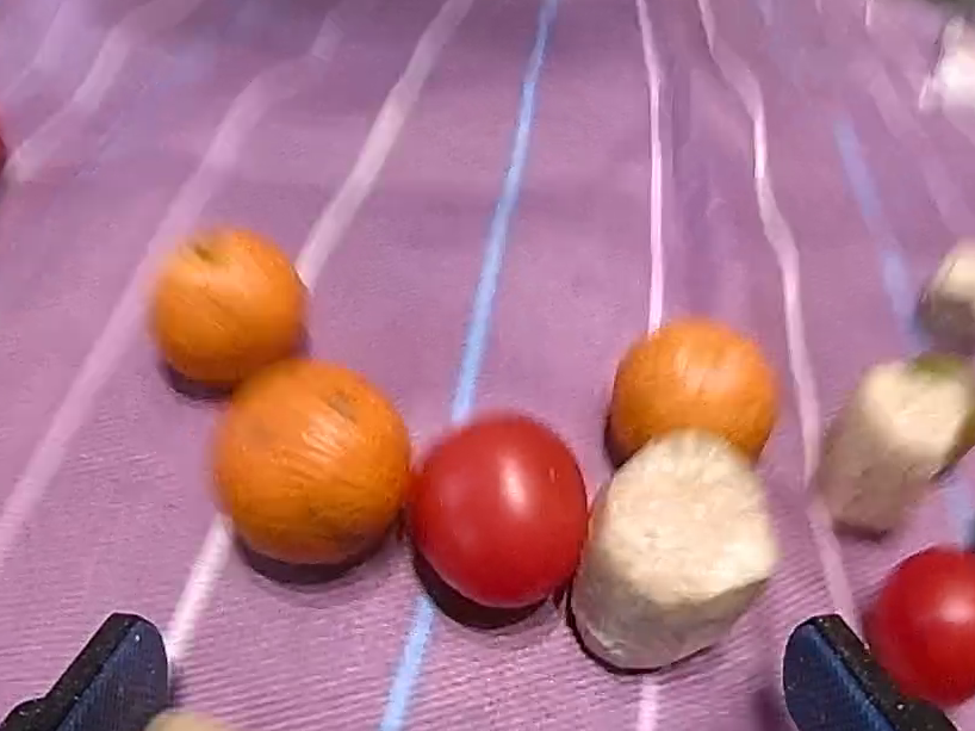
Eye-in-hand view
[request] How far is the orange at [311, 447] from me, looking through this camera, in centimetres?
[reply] It's about 11.6 centimetres away.
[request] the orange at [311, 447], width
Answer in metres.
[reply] I'd put it at 0.033 metres.
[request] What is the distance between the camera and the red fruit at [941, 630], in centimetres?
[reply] 10.5 centimetres, roughly.
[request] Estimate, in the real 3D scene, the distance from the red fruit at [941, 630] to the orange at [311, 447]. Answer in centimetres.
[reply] 11.3 centimetres
